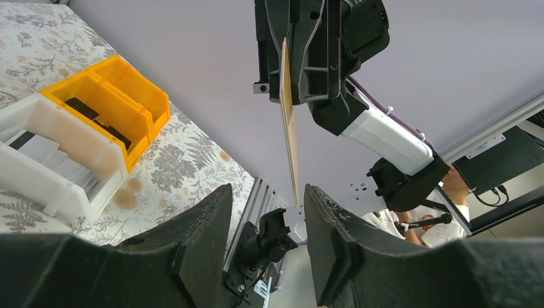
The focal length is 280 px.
<question>Does the point at (467,62) lie beyond 90 cm of the camera?
A. Yes B. No</question>
<answer>B.</answer>
<question>Along the viewing direction, how far away is the point at (228,150)?
A. 135.6 cm B. 88.4 cm</question>
<answer>B.</answer>
<question>please estimate depth for the point at (321,170)
A. 87.8 cm B. 165.6 cm C. 588.6 cm D. 312.2 cm</question>
<answer>A.</answer>
<question>The point at (203,256) is how far from the camera?
A. 13.1 cm B. 8.7 cm</question>
<answer>B.</answer>
<question>What is the depth value of the point at (308,58)?
A. 5.6 cm B. 45.9 cm C. 11.3 cm D. 22.8 cm</question>
<answer>D.</answer>
